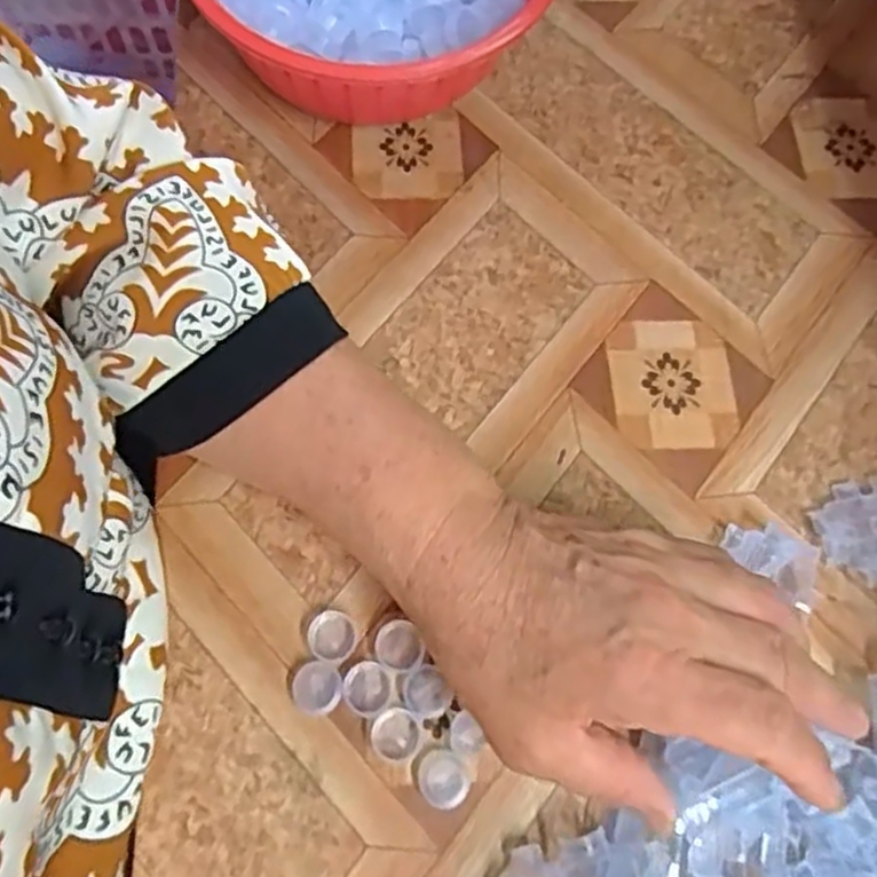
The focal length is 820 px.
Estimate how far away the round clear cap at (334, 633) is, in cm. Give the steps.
Edge pixels: (336, 610), (336, 665)
True size ~ 2.3 cm
Apparent size = 665 - 610 = 55 px
Distance = focal length * true size / apparent size = 820 * 2.3 / 55 = 34.3 cm
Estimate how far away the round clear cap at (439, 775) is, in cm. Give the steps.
Edge pixels: (442, 747), (442, 811)
True size ~ 2.5 cm
Apparent size = 811 - 747 = 64 px
Distance = focal length * true size / apparent size = 820 * 2.5 / 64 = 32.0 cm
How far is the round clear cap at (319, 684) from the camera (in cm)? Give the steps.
Edge pixels: (316, 659), (316, 716)
True size ~ 2.3 cm
Apparent size = 716 - 659 = 57 px
Distance = focal length * true size / apparent size = 820 * 2.3 / 57 = 33.1 cm
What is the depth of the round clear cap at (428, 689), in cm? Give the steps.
Edge pixels: (409, 672), (441, 716)
True size ~ 2.2 cm
Apparent size = sqrt((441 - 409)**2 + (716 - 672)**2) = 54 px
Distance = focal length * true size / apparent size = 820 * 2.2 / 54 = 33.4 cm
